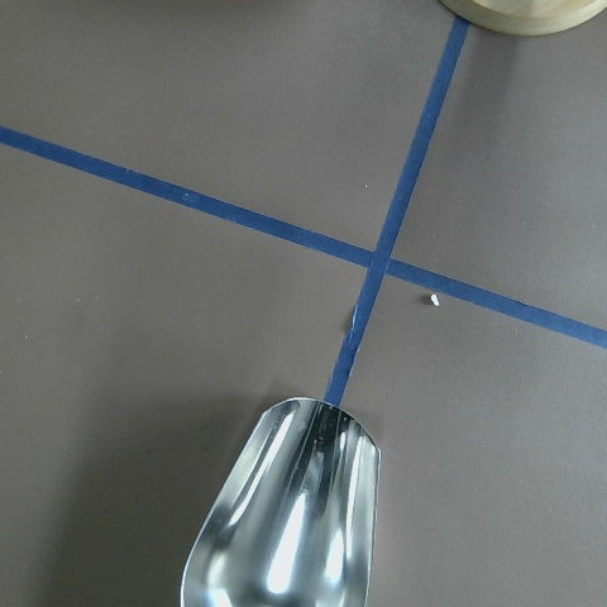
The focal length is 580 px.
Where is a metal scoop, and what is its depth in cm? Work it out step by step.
Location: (285, 540)
Endpoints: (216, 500), (374, 511)
Size in the image = sqrt((374 - 216)^2 + (511 - 500)^2) = 158 px
True size: about 8.9 cm
Distance from the camera = focal length * true size / size in the image = 580 * 8.9 / 158 = 32.7 cm
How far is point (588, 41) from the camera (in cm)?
35.7
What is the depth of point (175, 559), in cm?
34.2
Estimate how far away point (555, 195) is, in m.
0.35
